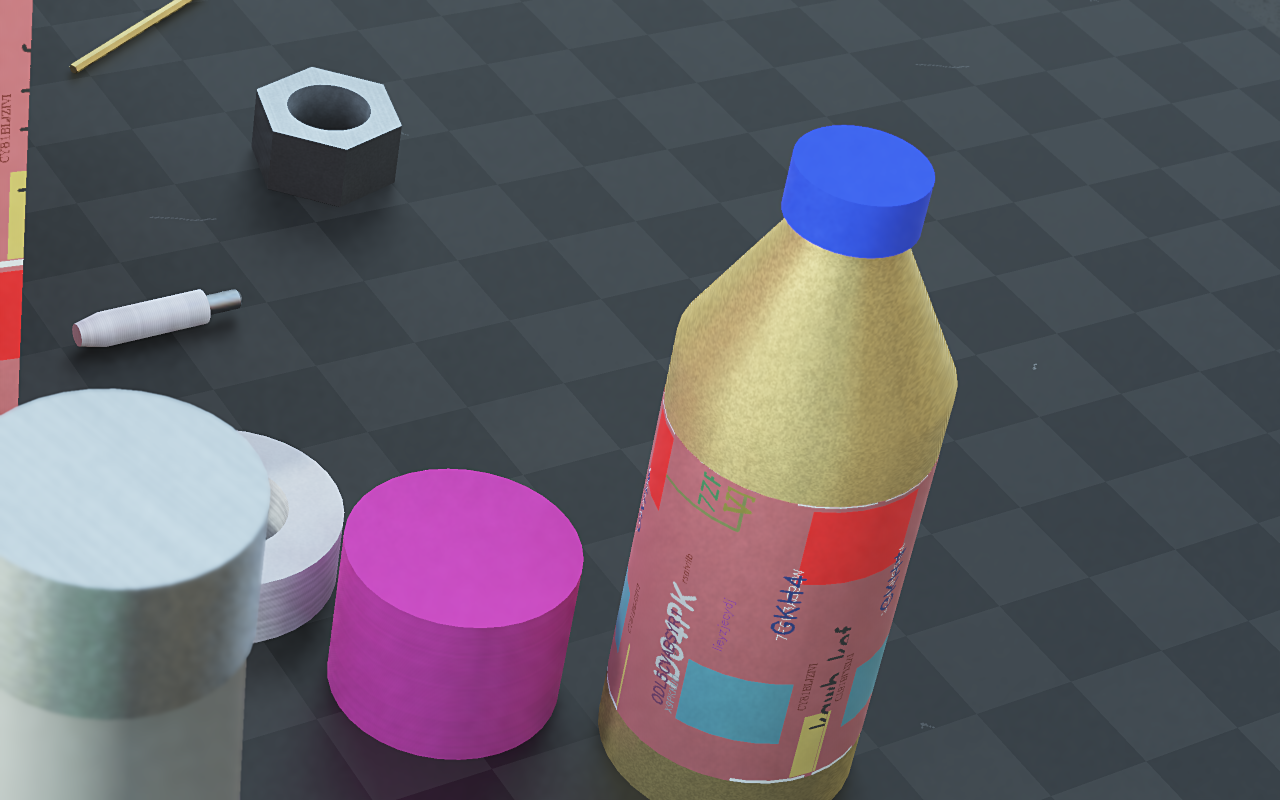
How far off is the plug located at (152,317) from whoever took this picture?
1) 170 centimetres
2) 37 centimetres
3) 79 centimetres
3
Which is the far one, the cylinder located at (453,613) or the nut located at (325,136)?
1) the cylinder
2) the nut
2
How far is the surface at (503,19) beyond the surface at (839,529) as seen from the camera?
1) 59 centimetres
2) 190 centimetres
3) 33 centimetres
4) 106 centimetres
3
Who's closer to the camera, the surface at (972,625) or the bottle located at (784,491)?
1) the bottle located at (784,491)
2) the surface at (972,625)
1
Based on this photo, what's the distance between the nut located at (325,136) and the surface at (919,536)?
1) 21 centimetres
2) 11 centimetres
1
